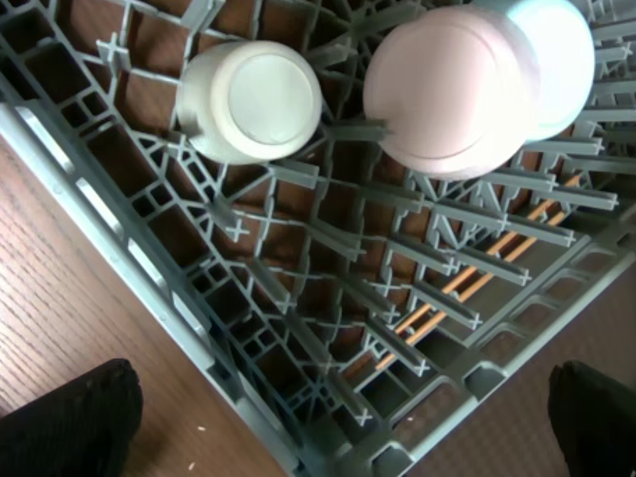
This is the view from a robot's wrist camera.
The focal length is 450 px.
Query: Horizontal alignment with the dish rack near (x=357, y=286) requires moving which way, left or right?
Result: right
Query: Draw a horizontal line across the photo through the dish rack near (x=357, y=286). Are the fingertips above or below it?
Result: below
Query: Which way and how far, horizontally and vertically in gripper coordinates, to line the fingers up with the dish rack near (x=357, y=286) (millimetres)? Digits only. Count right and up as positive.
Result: 14, -130
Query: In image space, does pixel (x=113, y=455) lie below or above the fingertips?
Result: below
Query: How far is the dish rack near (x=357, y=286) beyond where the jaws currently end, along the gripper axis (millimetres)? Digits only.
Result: 234
